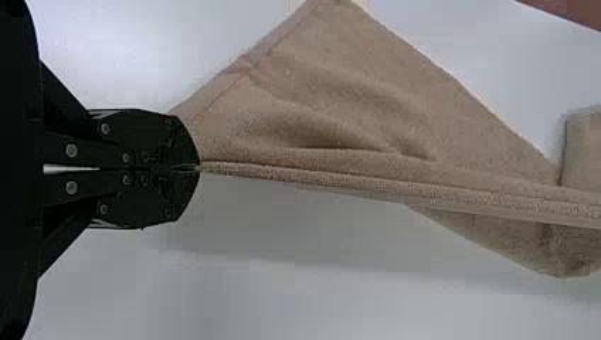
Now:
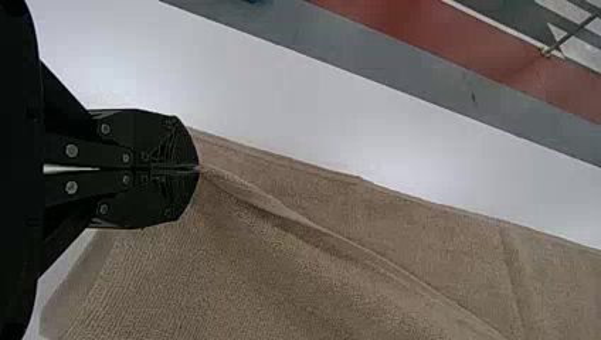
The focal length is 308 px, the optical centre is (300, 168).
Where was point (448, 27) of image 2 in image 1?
out of view
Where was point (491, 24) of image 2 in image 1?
out of view
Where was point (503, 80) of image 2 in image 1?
out of view
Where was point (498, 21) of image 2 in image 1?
out of view
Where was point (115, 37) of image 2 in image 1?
out of view
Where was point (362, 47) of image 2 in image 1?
out of view
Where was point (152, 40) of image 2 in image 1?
out of view
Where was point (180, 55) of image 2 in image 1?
out of view
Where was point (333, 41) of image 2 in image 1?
out of view
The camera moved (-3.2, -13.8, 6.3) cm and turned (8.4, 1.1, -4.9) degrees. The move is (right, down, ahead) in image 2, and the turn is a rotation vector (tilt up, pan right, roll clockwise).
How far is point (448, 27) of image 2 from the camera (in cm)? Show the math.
Same point in image 1: out of view, so can't triangulate
Estimated depth: about 242.2 cm
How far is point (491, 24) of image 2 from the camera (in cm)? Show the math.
Same point in image 1: out of view, so can't triangulate
Estimated depth: about 274.2 cm
